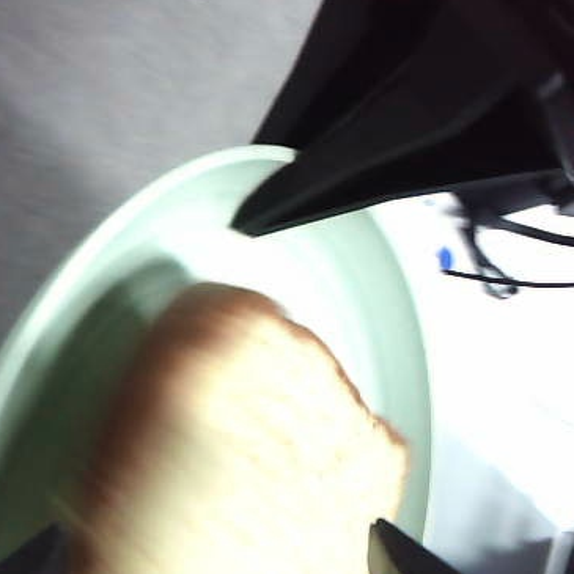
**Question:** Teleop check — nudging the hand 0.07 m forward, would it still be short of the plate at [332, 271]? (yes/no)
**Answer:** Yes

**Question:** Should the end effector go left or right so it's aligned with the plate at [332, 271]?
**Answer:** Right

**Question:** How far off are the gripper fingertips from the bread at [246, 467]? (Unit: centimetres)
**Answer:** 2.7 cm

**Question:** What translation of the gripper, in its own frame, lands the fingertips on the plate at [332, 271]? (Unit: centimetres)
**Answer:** Right: 3.3 cm, up: 2.3 cm, forward: 11.2 cm

